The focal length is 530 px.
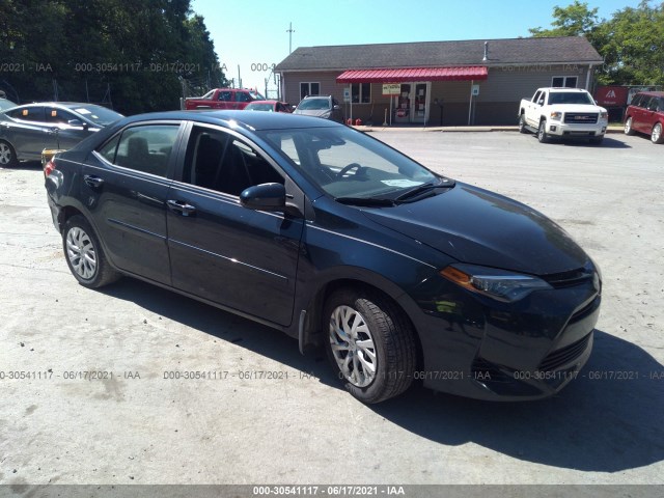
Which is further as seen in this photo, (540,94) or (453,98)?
(453,98)

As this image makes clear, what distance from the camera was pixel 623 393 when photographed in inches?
138

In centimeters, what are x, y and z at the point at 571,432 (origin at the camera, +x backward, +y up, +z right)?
(-313, -108, 141)

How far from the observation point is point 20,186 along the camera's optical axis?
1030cm

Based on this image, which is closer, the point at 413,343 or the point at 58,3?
the point at 413,343

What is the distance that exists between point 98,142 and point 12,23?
23648 millimetres

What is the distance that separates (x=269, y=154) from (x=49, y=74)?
26.7 m

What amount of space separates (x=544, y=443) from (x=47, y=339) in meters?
3.73

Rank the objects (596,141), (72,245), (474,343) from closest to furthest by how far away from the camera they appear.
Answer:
1. (474,343)
2. (72,245)
3. (596,141)

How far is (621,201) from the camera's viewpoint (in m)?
9.20

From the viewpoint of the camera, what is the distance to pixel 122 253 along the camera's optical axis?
4672mm

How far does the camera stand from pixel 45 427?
319 cm

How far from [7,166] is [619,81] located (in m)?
38.5

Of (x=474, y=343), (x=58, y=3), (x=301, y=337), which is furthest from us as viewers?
(x=58, y=3)

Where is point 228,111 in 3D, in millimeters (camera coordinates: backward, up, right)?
(-4441, 1151, -864)

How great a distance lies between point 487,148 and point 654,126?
6.39m

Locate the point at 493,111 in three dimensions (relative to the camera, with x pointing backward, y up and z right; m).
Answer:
(-30.16, 7.82, 9.17)

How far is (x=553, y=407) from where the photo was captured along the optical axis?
3.38m

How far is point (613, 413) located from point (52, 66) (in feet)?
95.5

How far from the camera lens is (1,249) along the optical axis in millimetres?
6496

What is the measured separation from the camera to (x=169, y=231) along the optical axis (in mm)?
4195

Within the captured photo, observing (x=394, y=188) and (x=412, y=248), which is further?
(x=394, y=188)

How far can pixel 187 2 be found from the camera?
48.0 metres
